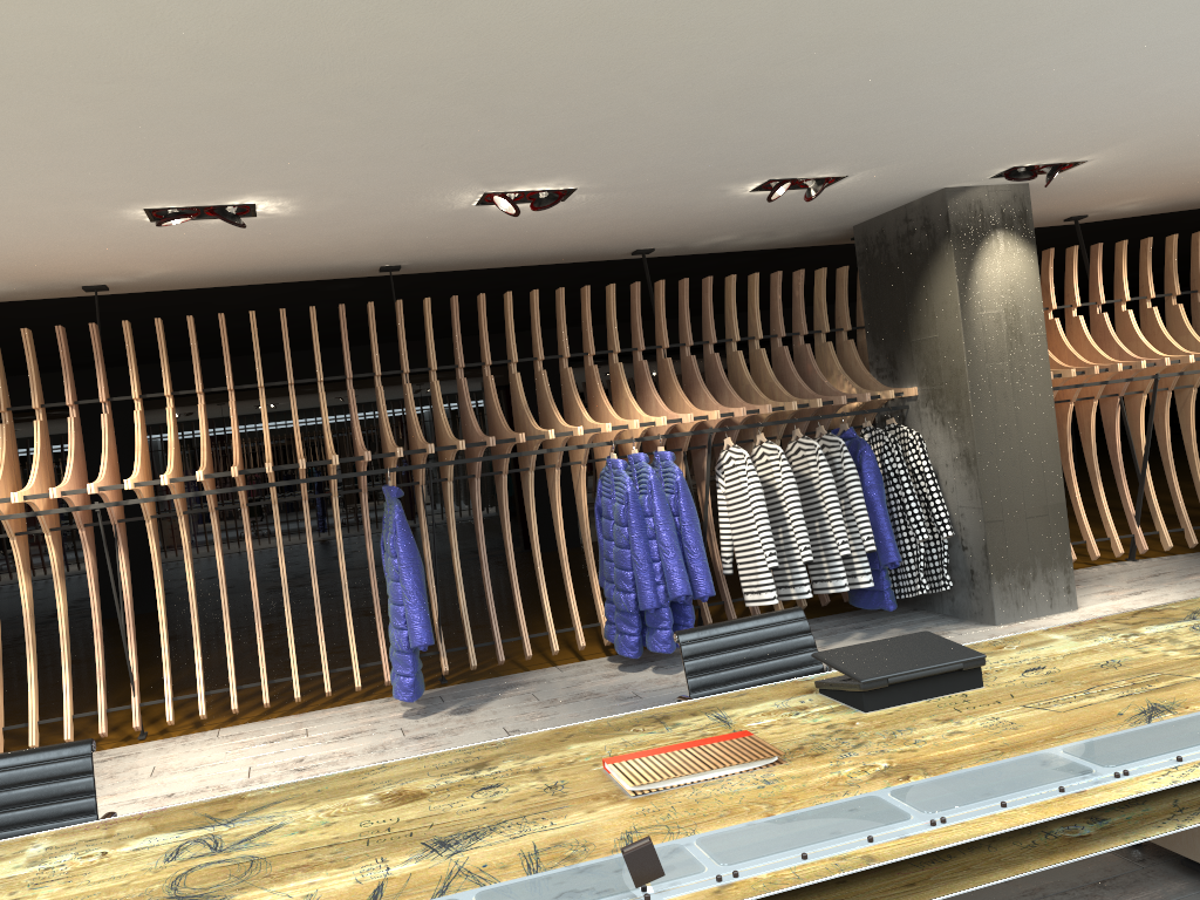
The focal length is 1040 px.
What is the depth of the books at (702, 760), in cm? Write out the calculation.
Opposite edges: (613, 779), (767, 744)
True size ~ 35.5 cm
Size in the image = sqrt((767 - 613)**2 + (779 - 744)**2) = 158 px
Distance from the camera = focal length * true size / size in the image = 1040 * 35.5 / 158 = 233.7 cm
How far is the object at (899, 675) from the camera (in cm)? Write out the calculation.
Opposite edges: (816, 688), (985, 654)
True size ~ 45.5 cm
Size in the image = sqrt((985 - 816)**2 + (688 - 654)**2) = 172 px
Distance from the camera = focal length * true size / size in the image = 1040 * 45.5 / 172 = 275.1 cm
